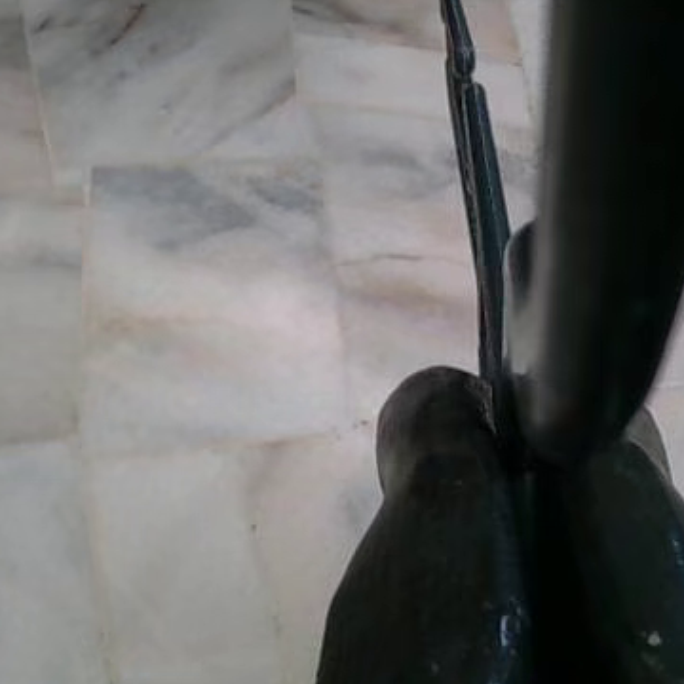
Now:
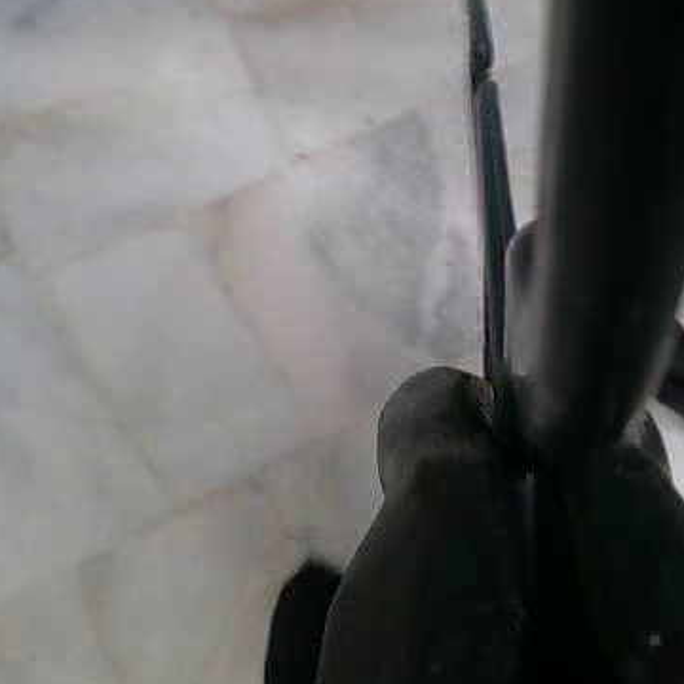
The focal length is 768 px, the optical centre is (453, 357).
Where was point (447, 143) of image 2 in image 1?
hidden
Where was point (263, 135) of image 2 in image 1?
[334, 395]
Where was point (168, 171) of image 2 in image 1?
[239, 402]
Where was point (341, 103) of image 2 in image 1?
hidden
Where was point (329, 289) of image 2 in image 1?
[349, 555]
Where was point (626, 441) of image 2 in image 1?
on the gripper
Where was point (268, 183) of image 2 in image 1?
[325, 438]
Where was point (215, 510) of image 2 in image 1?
out of view
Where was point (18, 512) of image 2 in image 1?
out of view
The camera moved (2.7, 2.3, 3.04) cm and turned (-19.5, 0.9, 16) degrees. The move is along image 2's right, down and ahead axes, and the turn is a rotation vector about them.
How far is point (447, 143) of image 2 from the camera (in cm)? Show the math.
Match in image 1: hidden, so can't triangulate
Depth ≈ 77.4 cm
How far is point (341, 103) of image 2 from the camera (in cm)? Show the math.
Match in image 1: hidden, so can't triangulate
Depth ≈ 76.8 cm
